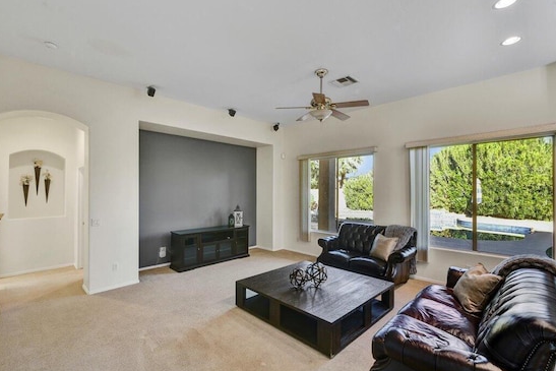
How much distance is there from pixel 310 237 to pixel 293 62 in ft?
12.9

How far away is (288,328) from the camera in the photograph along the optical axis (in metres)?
2.73

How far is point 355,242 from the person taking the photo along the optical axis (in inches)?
187

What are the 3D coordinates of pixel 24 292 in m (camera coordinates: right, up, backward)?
(-3.55, -1.50, -3.60)

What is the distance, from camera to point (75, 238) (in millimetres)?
4956

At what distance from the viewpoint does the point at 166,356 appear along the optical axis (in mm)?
2308

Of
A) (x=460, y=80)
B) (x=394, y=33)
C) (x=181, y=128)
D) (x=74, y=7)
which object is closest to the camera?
(x=74, y=7)

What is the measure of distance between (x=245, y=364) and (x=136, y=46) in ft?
11.2

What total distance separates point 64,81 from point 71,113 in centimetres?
42

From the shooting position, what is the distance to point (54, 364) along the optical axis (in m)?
2.16

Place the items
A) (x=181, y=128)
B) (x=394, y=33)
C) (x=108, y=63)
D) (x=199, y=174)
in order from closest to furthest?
1. (x=394, y=33)
2. (x=108, y=63)
3. (x=181, y=128)
4. (x=199, y=174)

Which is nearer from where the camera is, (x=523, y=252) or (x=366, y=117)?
(x=523, y=252)

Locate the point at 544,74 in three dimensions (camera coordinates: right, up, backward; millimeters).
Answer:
(3396, 1410, -3548)

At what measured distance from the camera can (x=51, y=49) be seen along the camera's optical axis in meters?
2.98

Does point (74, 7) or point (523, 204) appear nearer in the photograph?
point (74, 7)

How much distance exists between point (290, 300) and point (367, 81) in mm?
3181

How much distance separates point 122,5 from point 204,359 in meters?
3.16

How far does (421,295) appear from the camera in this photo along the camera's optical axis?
8.76 feet

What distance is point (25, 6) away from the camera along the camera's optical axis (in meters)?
2.32

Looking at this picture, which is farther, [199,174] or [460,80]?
[199,174]

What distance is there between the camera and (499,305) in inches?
73.6

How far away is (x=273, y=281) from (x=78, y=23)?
339 centimetres

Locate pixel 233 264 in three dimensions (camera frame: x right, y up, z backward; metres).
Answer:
(-0.89, -1.56, -5.19)
